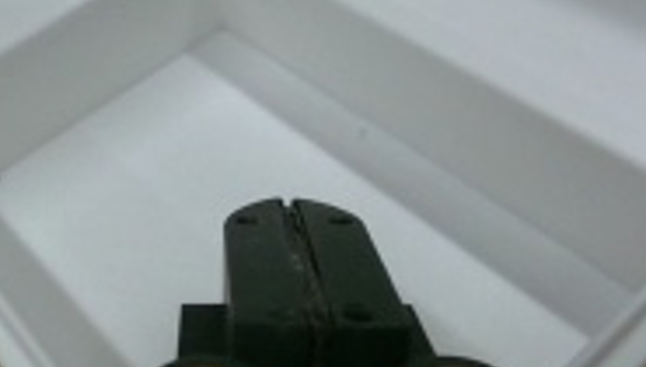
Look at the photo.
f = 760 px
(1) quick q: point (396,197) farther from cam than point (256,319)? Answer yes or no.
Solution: Yes.
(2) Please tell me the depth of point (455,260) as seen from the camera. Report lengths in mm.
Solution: 103 mm.
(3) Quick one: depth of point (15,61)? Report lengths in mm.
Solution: 137 mm.
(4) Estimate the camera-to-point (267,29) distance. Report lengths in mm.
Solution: 159 mm.
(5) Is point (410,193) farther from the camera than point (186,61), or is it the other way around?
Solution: Point (186,61).
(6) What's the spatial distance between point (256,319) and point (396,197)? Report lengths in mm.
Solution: 49 mm.
